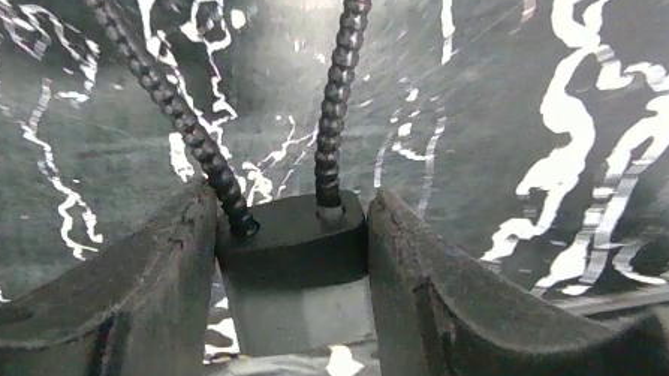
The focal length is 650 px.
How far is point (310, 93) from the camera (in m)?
0.207
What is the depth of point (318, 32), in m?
0.196
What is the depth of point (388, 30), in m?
0.202
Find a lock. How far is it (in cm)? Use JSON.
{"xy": [297, 267], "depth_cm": 13.8}
